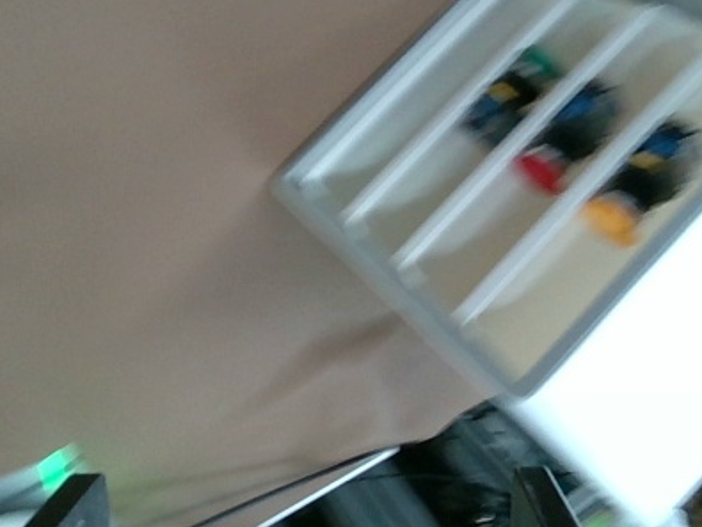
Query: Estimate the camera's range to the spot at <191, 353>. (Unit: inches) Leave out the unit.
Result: 24.0
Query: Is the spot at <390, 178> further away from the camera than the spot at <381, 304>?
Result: No
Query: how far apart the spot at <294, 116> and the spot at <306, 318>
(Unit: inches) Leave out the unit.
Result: 8.3
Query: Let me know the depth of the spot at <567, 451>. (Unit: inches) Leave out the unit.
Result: 16.6
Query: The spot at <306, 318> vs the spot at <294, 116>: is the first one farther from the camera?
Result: Yes
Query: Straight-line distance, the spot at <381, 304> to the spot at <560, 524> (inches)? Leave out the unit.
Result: 22.9
